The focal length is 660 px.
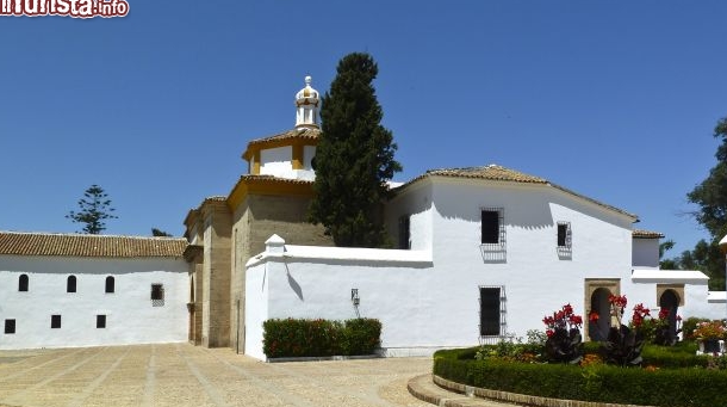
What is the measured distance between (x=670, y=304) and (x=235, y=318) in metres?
15.4

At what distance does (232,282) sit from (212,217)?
2.74m

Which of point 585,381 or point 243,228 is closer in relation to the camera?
point 585,381

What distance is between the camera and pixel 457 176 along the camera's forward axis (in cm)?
2021

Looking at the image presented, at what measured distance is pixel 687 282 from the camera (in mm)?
22804

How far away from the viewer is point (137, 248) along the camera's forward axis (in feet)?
106

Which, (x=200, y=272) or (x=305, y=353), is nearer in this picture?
(x=305, y=353)

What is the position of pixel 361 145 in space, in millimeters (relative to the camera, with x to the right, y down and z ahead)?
(-56, -1885, 21404)

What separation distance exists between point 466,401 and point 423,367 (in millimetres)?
6500

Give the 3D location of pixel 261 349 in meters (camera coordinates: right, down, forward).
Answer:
(-2.77, 3.95, 17.97)

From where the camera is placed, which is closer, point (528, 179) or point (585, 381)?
point (585, 381)

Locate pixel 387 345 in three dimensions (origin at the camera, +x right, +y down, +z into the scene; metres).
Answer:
(0.70, 4.05, 18.79)

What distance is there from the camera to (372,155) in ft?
69.6

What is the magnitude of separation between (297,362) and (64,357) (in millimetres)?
9689

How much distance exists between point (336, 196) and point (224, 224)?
6.91 metres

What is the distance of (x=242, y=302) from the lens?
22.2 meters

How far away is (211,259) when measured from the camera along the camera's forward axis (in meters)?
25.8

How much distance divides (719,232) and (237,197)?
29.6 meters

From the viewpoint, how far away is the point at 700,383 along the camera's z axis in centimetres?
737

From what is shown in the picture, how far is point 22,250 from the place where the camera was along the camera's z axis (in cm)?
3045

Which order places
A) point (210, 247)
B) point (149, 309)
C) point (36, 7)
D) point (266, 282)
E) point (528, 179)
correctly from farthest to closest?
point (149, 309) → point (210, 247) → point (528, 179) → point (266, 282) → point (36, 7)

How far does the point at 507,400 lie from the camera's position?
895 centimetres

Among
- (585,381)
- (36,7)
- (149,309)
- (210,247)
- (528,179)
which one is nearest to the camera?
(585,381)
